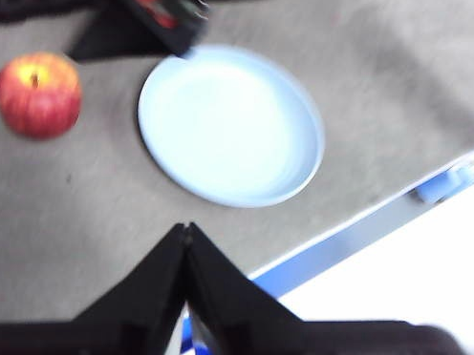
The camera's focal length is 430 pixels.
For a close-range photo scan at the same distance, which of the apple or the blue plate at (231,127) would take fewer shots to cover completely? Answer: The apple.
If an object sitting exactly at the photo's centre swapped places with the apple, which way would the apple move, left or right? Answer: Right.
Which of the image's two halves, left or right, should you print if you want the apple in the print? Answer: Left.
